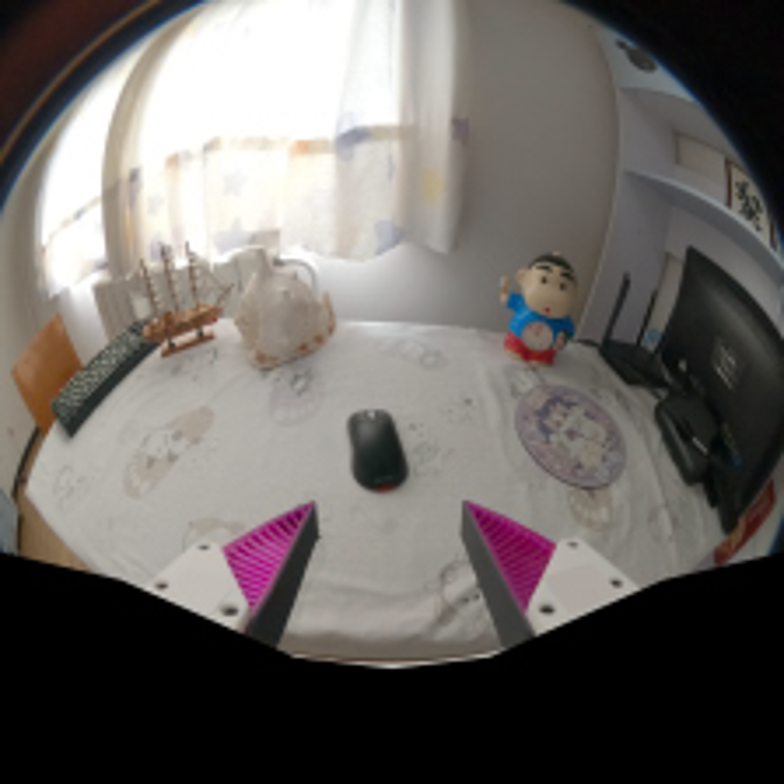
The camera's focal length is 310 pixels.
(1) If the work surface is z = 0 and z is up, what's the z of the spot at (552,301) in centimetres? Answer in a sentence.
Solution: The spot at (552,301) is 15.4 cm above the work surface.
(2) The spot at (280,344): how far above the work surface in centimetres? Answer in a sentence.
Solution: The spot at (280,344) is 4.0 cm above the work surface.
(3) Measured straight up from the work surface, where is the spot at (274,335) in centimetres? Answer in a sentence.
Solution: Measured up from the work surface, the spot at (274,335) is at 5.7 cm.
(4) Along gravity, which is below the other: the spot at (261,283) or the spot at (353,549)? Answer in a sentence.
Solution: The one that's lower is the spot at (353,549).
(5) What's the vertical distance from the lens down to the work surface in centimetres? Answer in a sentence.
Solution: The camera is 32.6 cm above the work surface.
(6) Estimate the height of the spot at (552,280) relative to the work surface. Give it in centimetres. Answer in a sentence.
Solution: Relative to the work surface, the height of the spot at (552,280) is 18.8 cm.
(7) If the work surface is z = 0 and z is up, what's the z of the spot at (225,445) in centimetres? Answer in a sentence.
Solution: Measured up from the work surface, the spot at (225,445) is at 0.0 cm.
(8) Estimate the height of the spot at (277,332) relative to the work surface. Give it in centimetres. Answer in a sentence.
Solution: Measured up from the work surface, the spot at (277,332) is at 6.2 cm.
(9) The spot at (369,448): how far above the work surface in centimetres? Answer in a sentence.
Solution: Relative to the work surface, the height of the spot at (369,448) is 2.3 cm.
